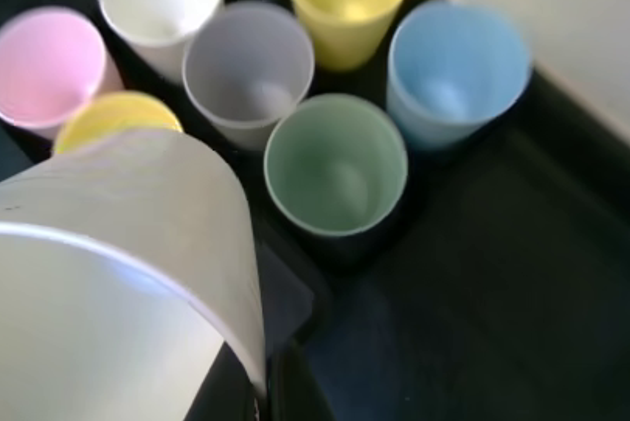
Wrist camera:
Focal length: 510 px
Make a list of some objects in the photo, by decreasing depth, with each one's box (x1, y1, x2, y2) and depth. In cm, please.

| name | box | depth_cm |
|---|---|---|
| green cup | [264, 95, 408, 236] | 34.2 |
| gray cup | [183, 2, 315, 151] | 33.0 |
| blue cup | [386, 0, 531, 151] | 30.2 |
| yellow cup | [53, 90, 183, 154] | 30.0 |

